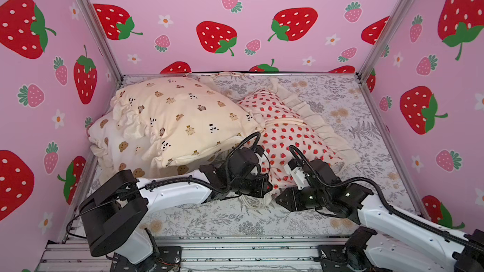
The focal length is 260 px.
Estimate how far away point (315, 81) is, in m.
1.231
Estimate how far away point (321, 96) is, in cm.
116.5
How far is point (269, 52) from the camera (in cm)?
119.2
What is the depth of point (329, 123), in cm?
107.0
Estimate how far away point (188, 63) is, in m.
1.246
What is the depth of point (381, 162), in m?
0.960
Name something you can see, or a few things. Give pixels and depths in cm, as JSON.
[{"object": "cream bear print pillow", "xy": [178, 121], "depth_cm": 79.5}]
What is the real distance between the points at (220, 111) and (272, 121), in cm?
20.6
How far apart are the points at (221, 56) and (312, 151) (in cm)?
57.8
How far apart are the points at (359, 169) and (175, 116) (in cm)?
68.9
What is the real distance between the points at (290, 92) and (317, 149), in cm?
32.7
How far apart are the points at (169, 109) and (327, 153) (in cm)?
58.2
